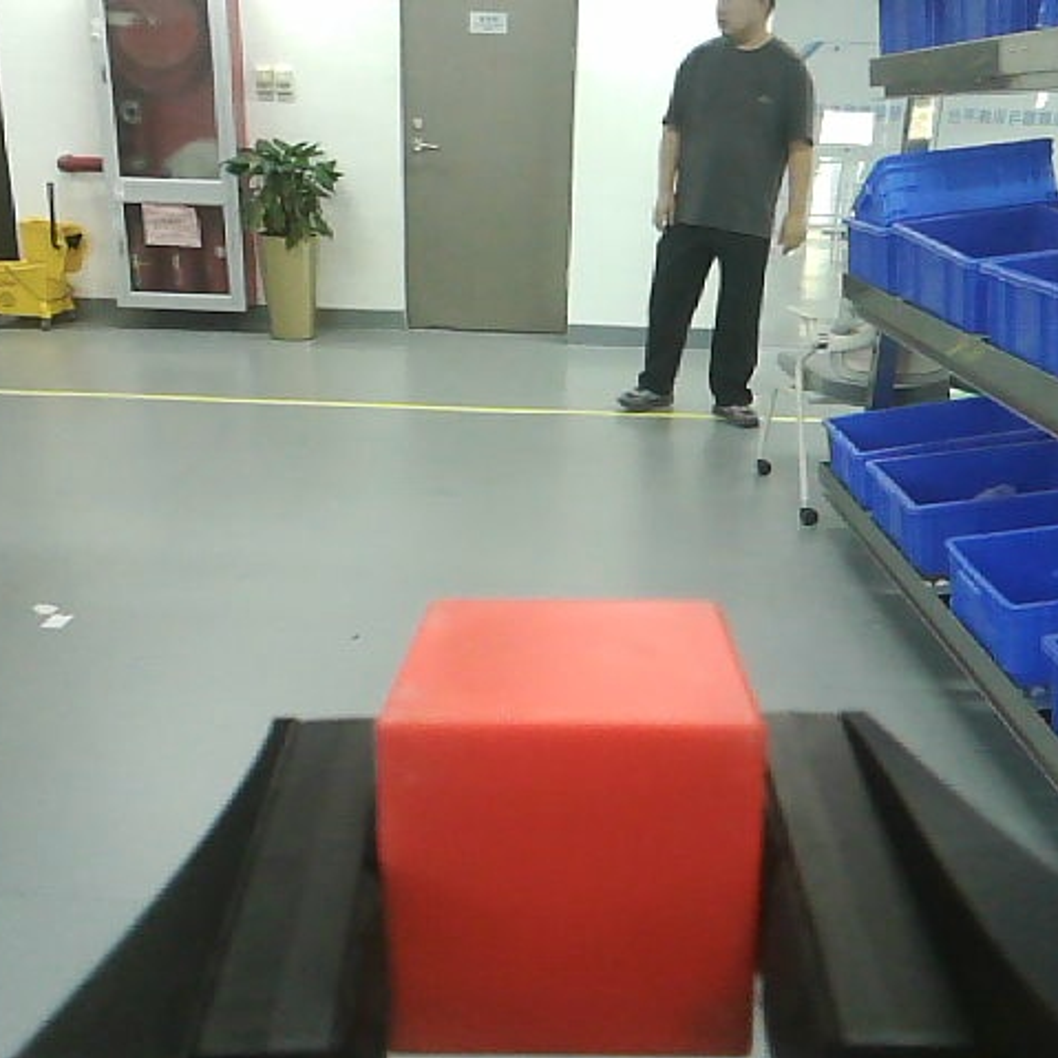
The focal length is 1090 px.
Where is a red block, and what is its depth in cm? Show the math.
Location: (570, 745)
Endpoints: (378, 828), (760, 828)
Size in pixels = 760 - 378 = 382 px
Actual size ≈ 3.2 cm
Depth = focal length * actual size / size in pixels = 1090 * 3.2 / 382 = 9.1 cm
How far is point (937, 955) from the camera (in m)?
0.08
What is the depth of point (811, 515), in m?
3.03
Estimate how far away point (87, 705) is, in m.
2.05
